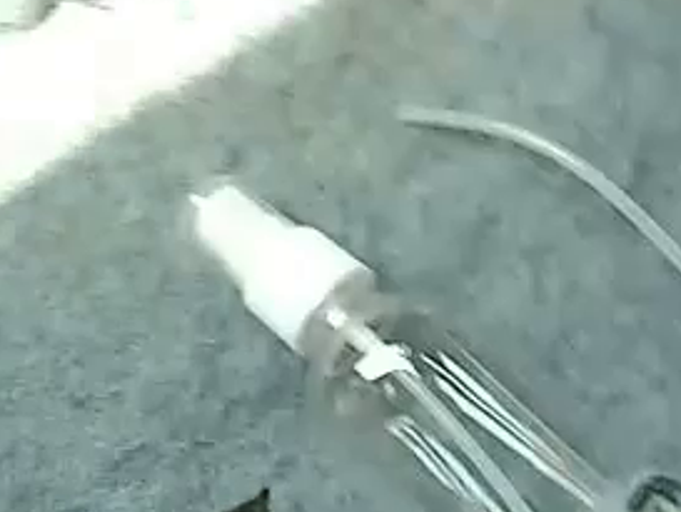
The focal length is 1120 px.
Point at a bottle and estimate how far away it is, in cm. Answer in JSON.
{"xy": [492, 473], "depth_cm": 23.8}
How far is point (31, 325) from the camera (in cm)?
28.2
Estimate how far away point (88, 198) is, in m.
0.276
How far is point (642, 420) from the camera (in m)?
0.227
